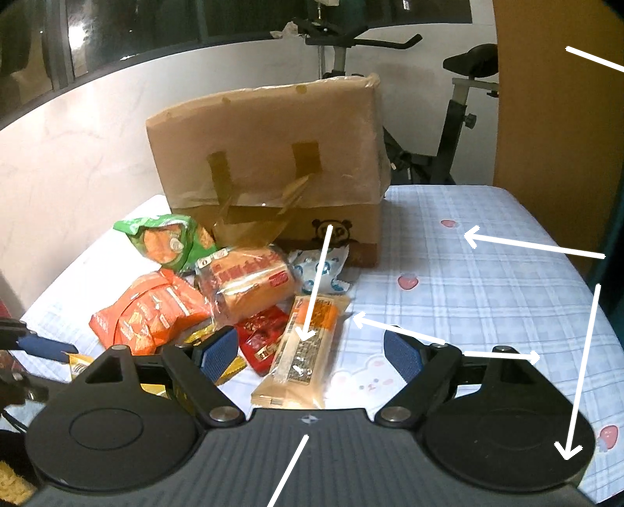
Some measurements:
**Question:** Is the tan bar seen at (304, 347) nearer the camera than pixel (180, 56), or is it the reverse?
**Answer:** The tan bar seen at (304, 347).

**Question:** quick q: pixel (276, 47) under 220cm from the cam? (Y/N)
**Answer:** Y.

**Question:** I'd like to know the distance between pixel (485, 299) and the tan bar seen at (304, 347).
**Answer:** 20.3cm.

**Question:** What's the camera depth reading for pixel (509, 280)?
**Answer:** 29.7cm.

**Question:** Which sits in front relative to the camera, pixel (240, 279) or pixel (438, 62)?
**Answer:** Pixel (240, 279).

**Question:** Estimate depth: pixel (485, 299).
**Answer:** 28.2cm.

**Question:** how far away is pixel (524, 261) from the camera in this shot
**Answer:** 31.8cm.

